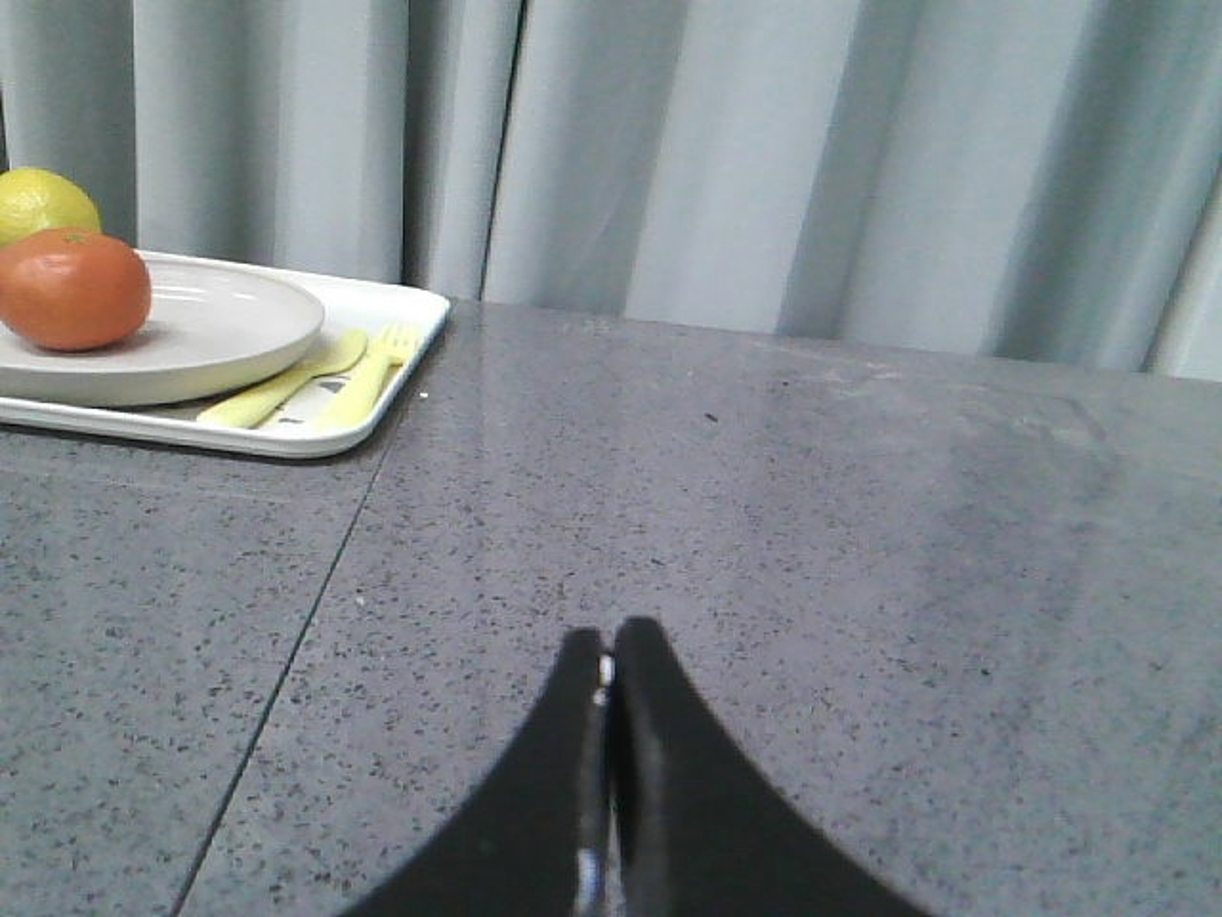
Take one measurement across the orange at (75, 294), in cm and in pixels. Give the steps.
True size: about 6.2 cm
Edges: (75, 230), (75, 350)
Size in pixels = 350 - 230 = 120 px
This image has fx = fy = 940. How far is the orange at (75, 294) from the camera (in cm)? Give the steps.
Distance from the camera = focal length * true size / size in pixels = 940 * 6.2 / 120 = 48.6 cm
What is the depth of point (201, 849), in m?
0.229
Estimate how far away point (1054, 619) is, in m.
0.383
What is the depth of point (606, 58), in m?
0.657
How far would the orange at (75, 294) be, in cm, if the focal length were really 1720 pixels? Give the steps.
Distance from the camera = focal length * true size / size in pixels = 1720 * 6.2 / 120 = 88.9 cm
